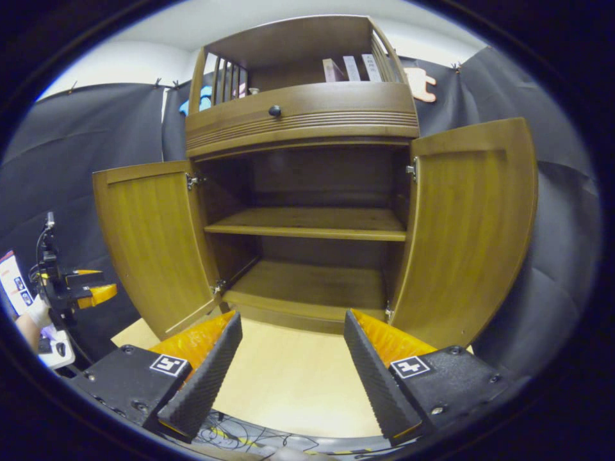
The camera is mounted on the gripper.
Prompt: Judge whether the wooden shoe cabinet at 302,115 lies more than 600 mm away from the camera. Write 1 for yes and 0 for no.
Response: 0

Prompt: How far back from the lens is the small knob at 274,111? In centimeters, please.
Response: 36.2 cm

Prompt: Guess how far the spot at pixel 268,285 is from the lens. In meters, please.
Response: 0.737 m

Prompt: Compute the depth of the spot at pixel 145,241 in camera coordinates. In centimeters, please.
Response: 36.7 cm

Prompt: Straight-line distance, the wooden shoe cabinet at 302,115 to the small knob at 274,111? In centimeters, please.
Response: 6.1 cm

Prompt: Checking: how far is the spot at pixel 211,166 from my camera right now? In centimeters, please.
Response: 56.6 cm

